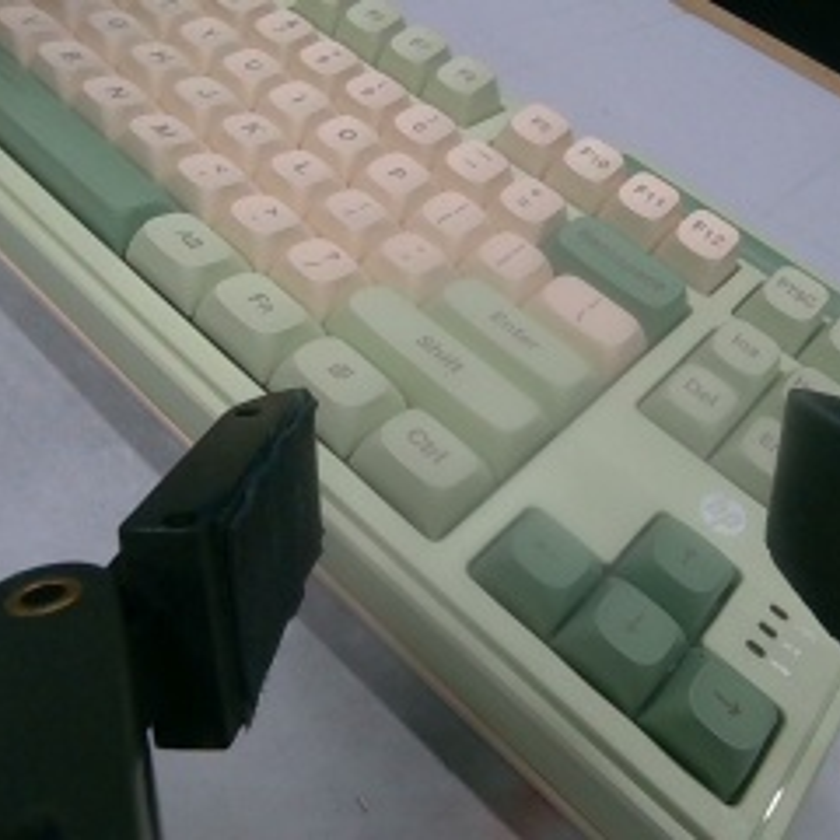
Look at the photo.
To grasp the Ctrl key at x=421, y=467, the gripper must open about 2.3 cm.
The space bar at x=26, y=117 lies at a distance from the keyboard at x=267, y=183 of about 5.6 cm.
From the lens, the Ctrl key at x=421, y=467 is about 13.9 cm away.
